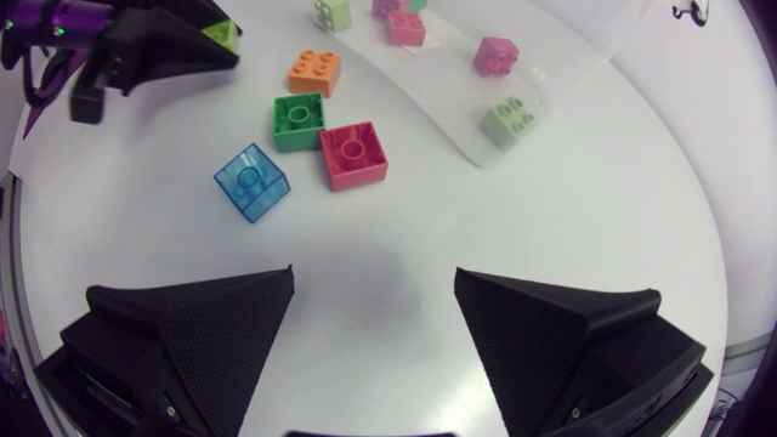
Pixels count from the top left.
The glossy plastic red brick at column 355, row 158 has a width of 0.033 meters.
